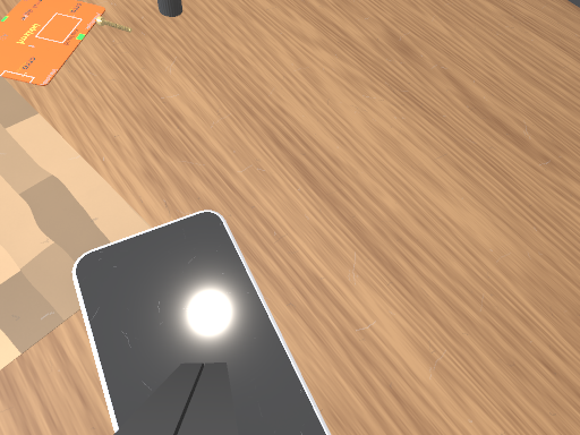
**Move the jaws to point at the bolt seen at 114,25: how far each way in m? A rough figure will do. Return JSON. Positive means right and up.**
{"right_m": -0.09, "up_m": 0.16}

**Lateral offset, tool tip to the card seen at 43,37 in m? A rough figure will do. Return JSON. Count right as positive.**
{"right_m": -0.13}

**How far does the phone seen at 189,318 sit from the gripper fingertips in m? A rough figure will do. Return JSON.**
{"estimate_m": 0.04}

